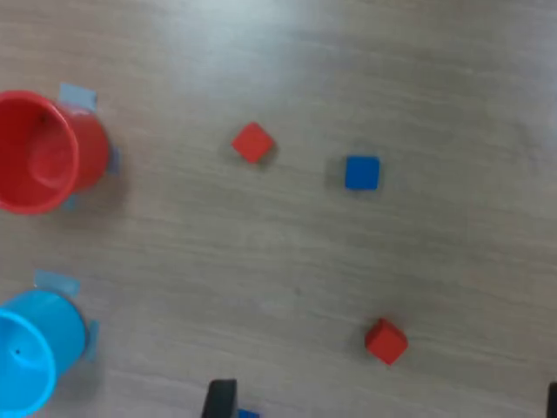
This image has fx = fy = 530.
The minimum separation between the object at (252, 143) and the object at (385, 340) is 0.174 m.
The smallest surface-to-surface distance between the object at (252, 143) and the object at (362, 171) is 0.060 m.
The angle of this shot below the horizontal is 78 deg.
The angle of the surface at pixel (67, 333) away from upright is 7 deg.
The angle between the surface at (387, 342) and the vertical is 89 deg.
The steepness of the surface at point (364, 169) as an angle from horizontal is 1 deg.
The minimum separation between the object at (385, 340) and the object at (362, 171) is 0.117 m.
